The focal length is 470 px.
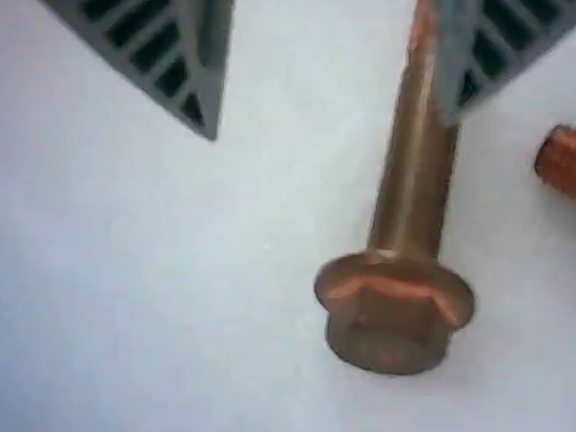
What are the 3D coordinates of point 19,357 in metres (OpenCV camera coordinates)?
(-0.109, 0.058, 0.190)

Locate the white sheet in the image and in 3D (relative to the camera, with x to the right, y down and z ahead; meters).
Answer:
[103, 328], at (-0.073, 0.044, 0.185)

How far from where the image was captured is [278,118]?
147mm

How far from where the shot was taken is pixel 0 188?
0.153 m

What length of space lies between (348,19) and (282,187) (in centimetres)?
5.6

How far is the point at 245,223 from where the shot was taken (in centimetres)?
16.5

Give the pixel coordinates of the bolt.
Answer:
[394,316]

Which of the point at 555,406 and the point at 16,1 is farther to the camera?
the point at 555,406

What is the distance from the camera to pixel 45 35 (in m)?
0.130

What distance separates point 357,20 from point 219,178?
0.064 metres

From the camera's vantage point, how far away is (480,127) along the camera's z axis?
0.151 m

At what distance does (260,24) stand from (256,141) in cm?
3.5

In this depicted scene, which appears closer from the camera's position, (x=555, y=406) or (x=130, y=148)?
(x=130, y=148)

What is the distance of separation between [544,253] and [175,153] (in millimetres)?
134

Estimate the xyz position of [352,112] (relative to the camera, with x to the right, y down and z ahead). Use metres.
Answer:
(0.020, -0.032, 0.147)

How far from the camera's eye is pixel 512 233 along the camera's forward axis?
0.560 ft

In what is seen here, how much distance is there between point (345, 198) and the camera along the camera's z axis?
0.531 ft

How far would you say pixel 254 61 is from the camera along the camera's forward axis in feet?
0.451
